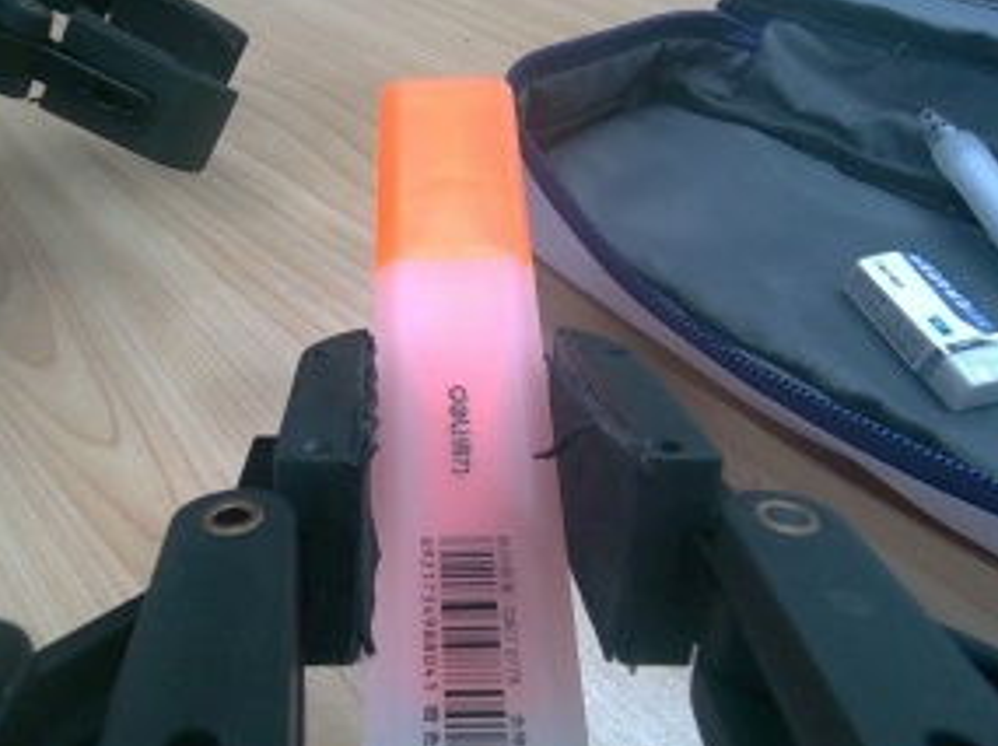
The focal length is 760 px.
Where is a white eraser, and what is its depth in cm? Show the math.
Position in the image: (947, 341)
Edge pixels: (907, 365), (969, 303)
Size in the image = sqrt((969 - 907)**2 + (365 - 303)**2) = 88 px
Physical size ~ 2.1 cm
Depth = focal length * physical size / size in the image = 760 * 2.1 / 88 = 18.1 cm
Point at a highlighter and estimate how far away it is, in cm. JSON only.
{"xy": [474, 705], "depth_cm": 7.1}
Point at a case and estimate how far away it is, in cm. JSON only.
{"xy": [730, 169], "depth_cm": 23.3}
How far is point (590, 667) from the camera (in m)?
0.150
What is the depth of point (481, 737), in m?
0.070
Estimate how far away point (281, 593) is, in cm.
6.0
